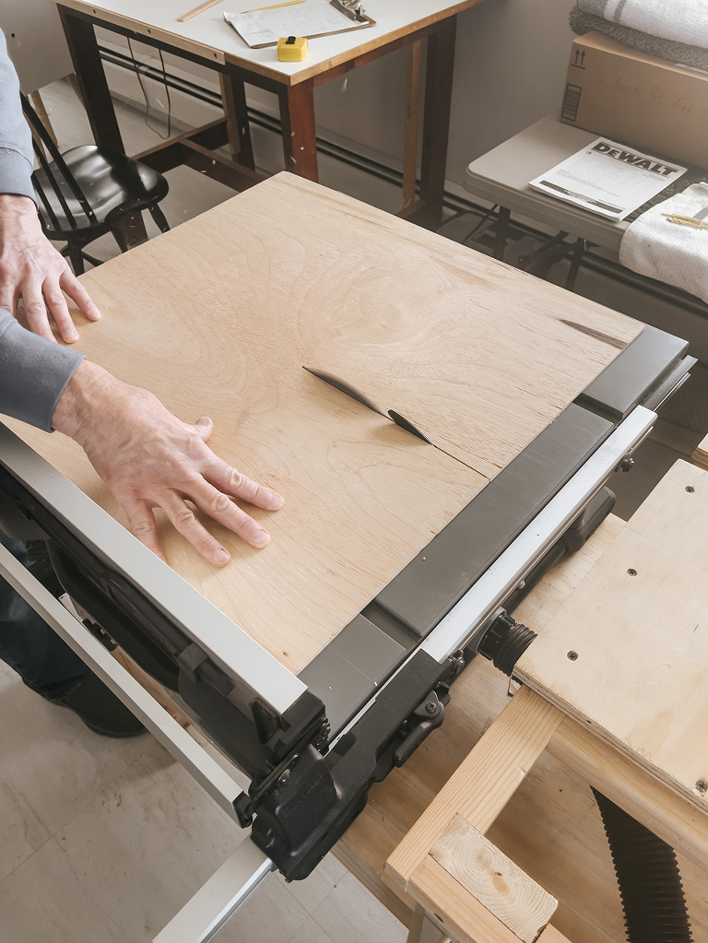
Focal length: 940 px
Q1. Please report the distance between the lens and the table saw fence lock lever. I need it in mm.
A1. Estimated at 933mm.

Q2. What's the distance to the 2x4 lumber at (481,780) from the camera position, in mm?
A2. Around 859mm.

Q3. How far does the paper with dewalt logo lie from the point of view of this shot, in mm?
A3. Roughly 1781mm.

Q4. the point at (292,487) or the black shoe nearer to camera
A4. It looks like the point at (292,487) is nearer.

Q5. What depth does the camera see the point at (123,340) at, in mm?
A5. Roughly 1109mm from the viewpoint.

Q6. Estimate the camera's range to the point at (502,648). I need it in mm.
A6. The point at (502,648) sits about 980mm away.

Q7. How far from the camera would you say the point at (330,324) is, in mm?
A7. About 1120mm from the camera.

